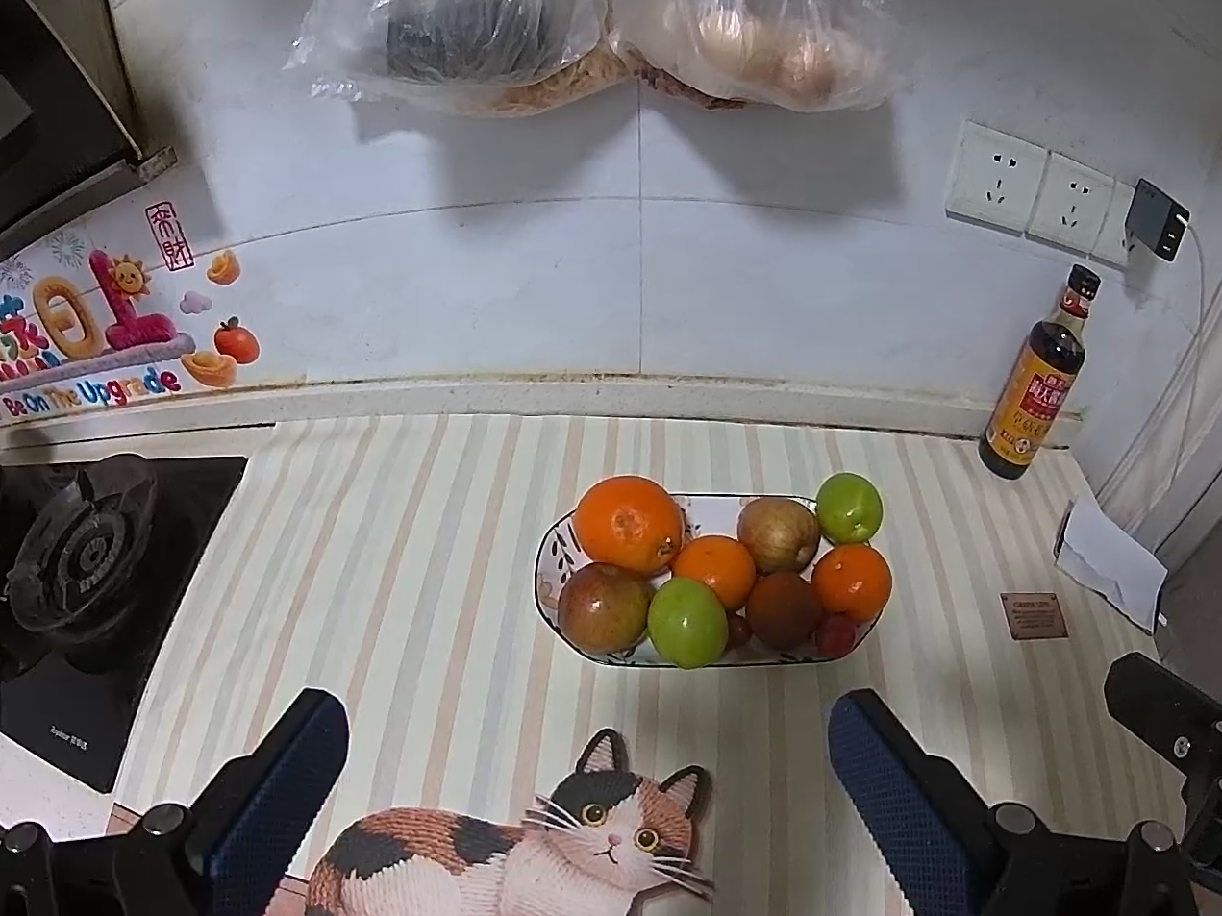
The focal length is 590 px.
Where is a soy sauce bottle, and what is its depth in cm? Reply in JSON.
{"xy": [1038, 379], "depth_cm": 42.6}
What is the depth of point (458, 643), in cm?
44.7
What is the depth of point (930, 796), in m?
0.073
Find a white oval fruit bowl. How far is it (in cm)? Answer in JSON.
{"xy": [558, 542], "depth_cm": 47.3}
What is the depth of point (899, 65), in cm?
23.8
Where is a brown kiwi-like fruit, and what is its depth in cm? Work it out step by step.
Position in the image: (785, 609)
Endpoints: (769, 575), (795, 647)
Size in pixels = √((795 − 769)² + (647 − 575)²) = 77 px
Actual size ≈ 5.4 cm
Distance = focal length × actual size ÷ size in pixels = 590 × 5.4 ÷ 77 = 41.4 cm
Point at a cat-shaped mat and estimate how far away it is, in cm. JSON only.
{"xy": [505, 878], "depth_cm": 33.3}
